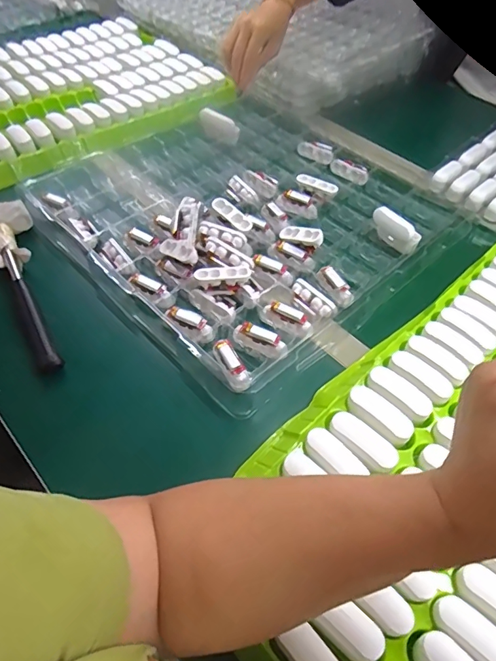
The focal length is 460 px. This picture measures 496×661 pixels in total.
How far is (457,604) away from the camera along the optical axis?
0.332m

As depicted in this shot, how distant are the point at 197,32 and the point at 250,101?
165 millimetres

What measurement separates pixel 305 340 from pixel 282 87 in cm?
51.2

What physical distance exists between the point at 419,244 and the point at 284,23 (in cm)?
38.5

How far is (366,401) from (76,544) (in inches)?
11.32

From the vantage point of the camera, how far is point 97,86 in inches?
30.64

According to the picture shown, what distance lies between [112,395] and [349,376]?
25.0 cm

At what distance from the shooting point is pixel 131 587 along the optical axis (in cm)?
24.5

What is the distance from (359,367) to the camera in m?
0.482

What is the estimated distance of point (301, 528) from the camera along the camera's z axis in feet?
0.810

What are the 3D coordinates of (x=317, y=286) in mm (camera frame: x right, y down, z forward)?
(83, -53, 552)

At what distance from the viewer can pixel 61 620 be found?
200 millimetres

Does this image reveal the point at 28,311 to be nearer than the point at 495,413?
No

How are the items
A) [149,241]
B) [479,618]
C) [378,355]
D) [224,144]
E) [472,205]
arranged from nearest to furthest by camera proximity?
[479,618] < [378,355] < [149,241] < [472,205] < [224,144]

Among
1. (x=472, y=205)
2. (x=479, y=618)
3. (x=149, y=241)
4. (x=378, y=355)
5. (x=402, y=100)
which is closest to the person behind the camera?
(x=479, y=618)

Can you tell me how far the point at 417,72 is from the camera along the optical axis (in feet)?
2.889

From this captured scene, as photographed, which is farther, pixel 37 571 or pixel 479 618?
pixel 479 618

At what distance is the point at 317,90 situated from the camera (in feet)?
2.408

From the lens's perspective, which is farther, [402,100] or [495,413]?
[402,100]

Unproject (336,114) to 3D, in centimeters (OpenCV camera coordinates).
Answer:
(15.5, -37.9, 80.4)

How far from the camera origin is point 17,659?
0.179 metres

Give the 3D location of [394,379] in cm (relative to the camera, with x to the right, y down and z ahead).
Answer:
(14.2, 4.8, 44.5)

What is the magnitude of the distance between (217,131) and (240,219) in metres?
0.231
